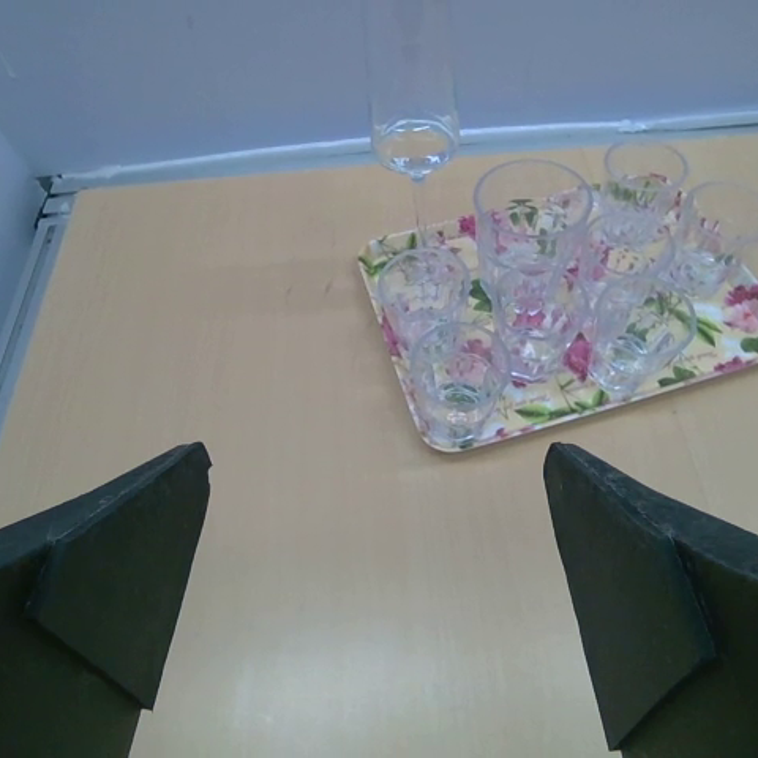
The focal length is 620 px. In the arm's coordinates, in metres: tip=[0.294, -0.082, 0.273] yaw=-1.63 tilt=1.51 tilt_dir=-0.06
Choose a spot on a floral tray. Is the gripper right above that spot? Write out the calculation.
Floral tray: pixel (746, 332)
Spot straight below the gripper: (411, 673)
Offset right in the picture ≈ 0.263 m
Offset up in the picture ≈ 0.236 m
Picture right, in the arm's axes = (cos(yaw), sin(yaw)) = (cos(-1.63), sin(-1.63)) = (-0.059, -0.998)
Picture up, in the arm's axes = (-sin(yaw), cos(yaw)) = (0.998, -0.059)
Move = offset right × picture right + offset up × picture up = 0.263 × (-0.059, -0.998) + 0.236 × (0.998, -0.059) = (0.220, -0.276) m
Target = tip + move = (0.294, -0.082) + (0.220, -0.276) = (0.514, -0.358) m
Distance to move = √(0.220² + (-0.276)²) = 0.353 m
Lined up (within 0.02 m)? 0.353 ≥ 0.02, so no
